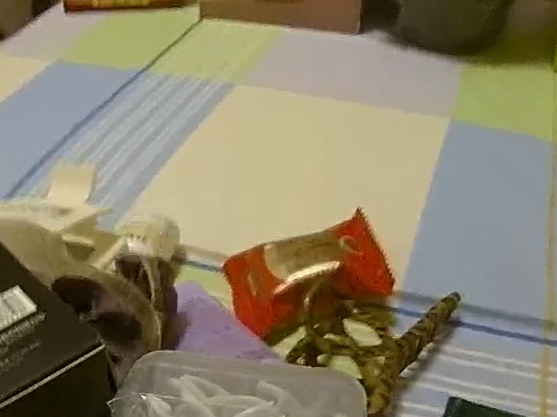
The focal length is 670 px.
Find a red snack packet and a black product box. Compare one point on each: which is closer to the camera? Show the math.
Red snack packet: at (269, 280), depth ~ 28.1 cm
Black product box: at (4, 360), depth ~ 16.9 cm
Depths: 16.9 < 28.1
Answer: black product box
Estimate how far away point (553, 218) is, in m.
0.33
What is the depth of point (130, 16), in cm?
52.9
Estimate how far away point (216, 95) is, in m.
0.43
